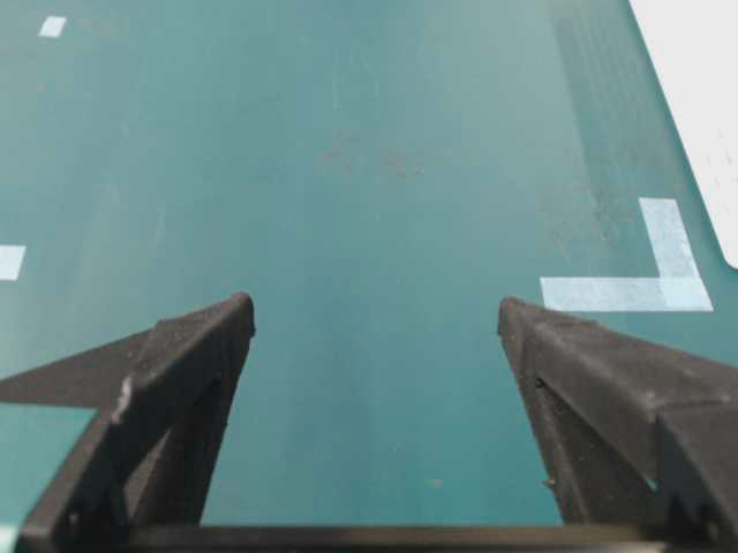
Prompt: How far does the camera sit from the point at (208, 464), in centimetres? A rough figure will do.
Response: 13 cm, roughly.

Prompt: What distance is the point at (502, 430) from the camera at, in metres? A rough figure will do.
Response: Estimated at 0.28 m.

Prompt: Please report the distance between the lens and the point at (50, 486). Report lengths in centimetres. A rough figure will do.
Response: Close to 8 cm.

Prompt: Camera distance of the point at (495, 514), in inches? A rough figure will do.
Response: 10 in.

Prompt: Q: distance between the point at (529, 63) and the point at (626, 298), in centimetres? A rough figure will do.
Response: ~16 cm

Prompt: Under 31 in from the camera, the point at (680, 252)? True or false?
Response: True.

